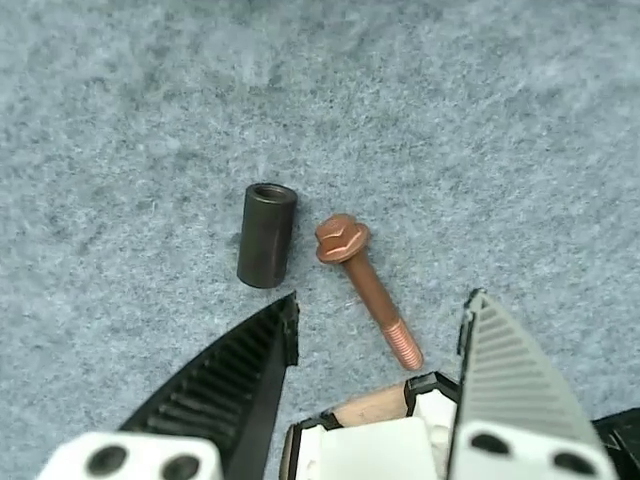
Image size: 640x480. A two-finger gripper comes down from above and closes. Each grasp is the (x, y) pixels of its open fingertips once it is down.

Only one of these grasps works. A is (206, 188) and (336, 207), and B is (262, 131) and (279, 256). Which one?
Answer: A

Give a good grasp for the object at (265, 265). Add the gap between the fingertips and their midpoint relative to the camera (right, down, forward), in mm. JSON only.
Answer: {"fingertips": [[218, 295], [330, 162]], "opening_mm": 69, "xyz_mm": [-18, -2, 164]}

